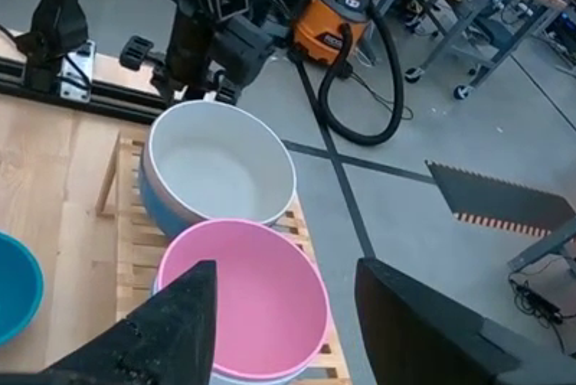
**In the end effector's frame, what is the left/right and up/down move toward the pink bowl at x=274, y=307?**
Shift 2.1 cm to the right and 19.1 cm down.

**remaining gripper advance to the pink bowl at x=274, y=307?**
27.2 cm or so.

